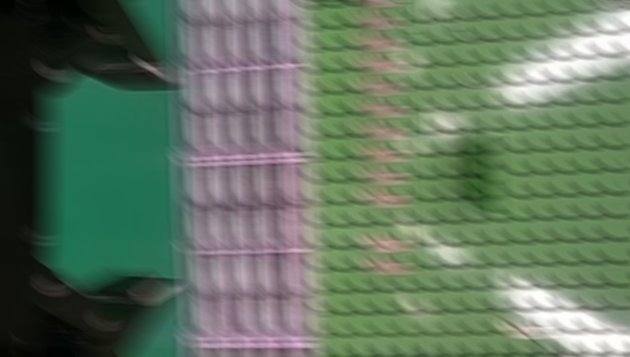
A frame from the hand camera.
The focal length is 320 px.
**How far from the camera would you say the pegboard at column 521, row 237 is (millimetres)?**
697 millimetres

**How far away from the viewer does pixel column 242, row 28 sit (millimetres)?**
576 millimetres

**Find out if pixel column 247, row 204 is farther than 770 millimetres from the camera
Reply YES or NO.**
NO

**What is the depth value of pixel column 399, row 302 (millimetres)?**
708 millimetres

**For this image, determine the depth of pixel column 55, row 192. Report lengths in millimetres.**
337 millimetres

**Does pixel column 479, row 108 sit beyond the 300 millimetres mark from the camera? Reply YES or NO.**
YES

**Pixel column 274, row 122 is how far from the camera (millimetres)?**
576 millimetres

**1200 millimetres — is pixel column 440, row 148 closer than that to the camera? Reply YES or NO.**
YES

